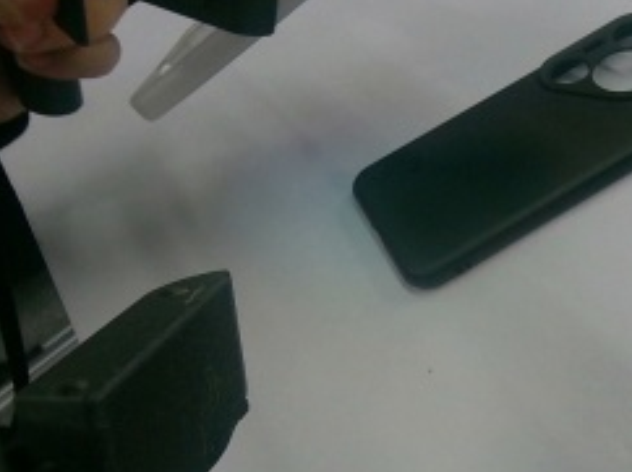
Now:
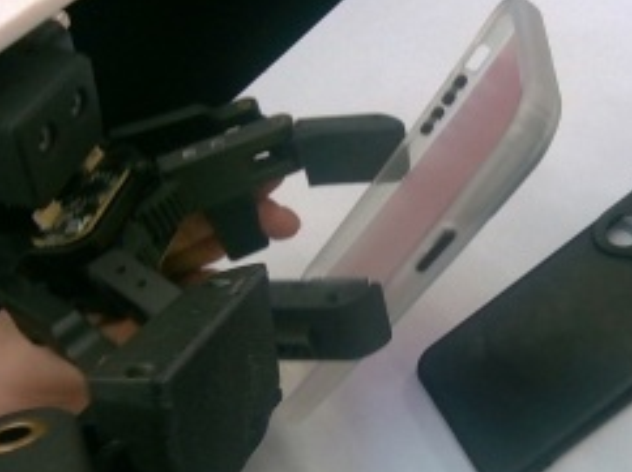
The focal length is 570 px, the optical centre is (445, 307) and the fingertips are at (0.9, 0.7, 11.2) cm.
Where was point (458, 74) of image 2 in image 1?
out of view
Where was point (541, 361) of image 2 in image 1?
[475, 173]
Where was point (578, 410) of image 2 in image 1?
[503, 214]
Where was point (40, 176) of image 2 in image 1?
out of view
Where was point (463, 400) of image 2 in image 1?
[392, 204]
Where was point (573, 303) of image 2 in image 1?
[512, 128]
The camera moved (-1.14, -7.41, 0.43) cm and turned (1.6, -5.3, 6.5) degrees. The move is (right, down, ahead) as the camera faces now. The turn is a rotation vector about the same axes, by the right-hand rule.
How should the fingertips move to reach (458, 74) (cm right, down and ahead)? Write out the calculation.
Same point in image 1: out of view, so can't triangulate
Depth by eye: about 18.3 cm
Right of the camera = (x - centre x) * depth / focal length = (458 - 445) * 18.3 / 570 = 0.4 cm
Down from the camera = (y - centre y) * depth / focal length = (74 - 307) * 18.3 / 570 = -7.5 cm
Offset = (right, down, depth) - fingertips = (0.4, -7.5, 18.3) - (0.9, 0.7, 11.2) = (-0.5, -8.2, 7.1) cm
Would closing now pinch that exact spot? no
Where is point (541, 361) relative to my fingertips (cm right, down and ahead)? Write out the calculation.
Same point in image 1: (475, 173)
Lens distortion: small
Corrected for the turn = (475, 173) rotated by (-1.6, 5.3, -6.5) degrees = (513, 183)
Parallax in y = 183 - 361 = -178 px
Pixels from centre = 183 - 307 = -124 px
Depth = (focal length * move down - pixels from centre * move ahead) / parallax = (570 * (-7.41) - (-124) * 0.43) / (-178) = (-4223.7 - (-53.32)) / (-178) = -4170.38 / (-178) = 23.4 cm
Right of the camera = (x - centre x) * depth / focal length = (541 - 445) * 23.4 / 570 = 3.9 cm
Down from the camera = (y - centre y) * depth / focal length = (361 - 307) * 23.4 / 570 = 2.2 cm
Offset = (right, down, depth) - fingertips = (3.9, 2.2, 23.4) - (0.9, 0.7, 11.2) = (3.0, 1.5, 12.2) cm
Would closing now pinch that exact spot? no
